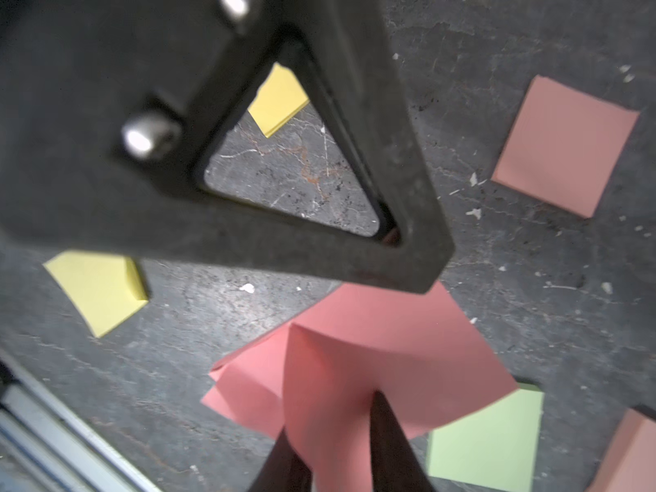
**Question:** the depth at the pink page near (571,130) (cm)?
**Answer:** roughly 20.7 cm

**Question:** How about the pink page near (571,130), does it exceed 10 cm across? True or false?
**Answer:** false

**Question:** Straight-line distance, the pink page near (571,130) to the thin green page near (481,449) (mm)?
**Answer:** roughly 240 mm

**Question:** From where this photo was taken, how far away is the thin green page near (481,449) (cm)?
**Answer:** roughly 21.7 cm

